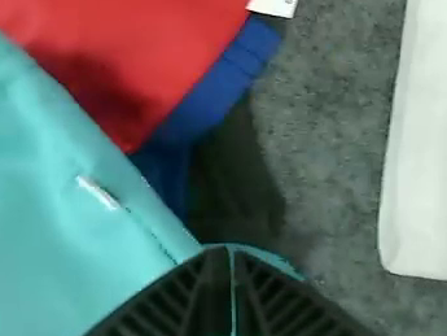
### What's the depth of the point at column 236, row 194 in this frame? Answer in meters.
Maybe 0.211 m.

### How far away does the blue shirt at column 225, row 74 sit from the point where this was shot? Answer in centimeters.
Roughly 20.2 cm from the viewpoint.

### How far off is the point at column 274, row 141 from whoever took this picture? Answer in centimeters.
The point at column 274, row 141 sits about 20.9 cm away.

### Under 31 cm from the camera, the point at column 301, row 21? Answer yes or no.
Yes

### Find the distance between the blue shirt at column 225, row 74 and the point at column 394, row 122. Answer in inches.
Approximately 2.4 in.

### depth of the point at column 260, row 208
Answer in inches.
It's about 8.3 in away.

